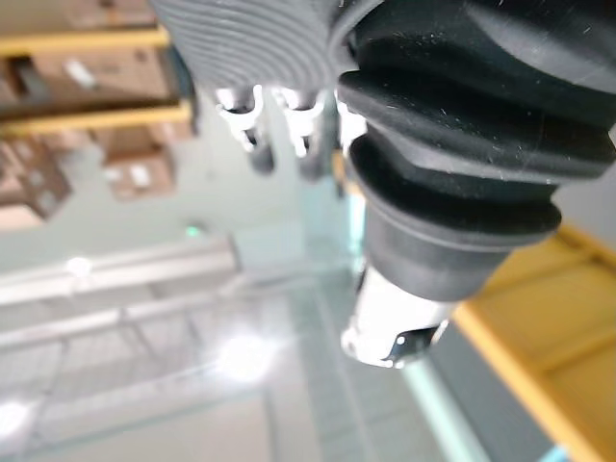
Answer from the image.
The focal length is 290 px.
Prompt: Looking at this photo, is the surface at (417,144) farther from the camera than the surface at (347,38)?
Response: Nope

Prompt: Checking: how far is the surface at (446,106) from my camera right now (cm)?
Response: 6.0

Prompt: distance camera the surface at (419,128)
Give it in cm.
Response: 6.3

